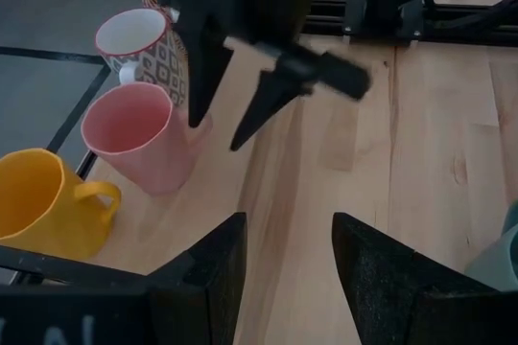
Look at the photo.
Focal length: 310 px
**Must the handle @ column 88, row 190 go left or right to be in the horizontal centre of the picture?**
right

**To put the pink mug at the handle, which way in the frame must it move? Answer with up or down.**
down

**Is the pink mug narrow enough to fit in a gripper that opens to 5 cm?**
No

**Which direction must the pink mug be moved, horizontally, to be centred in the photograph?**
right

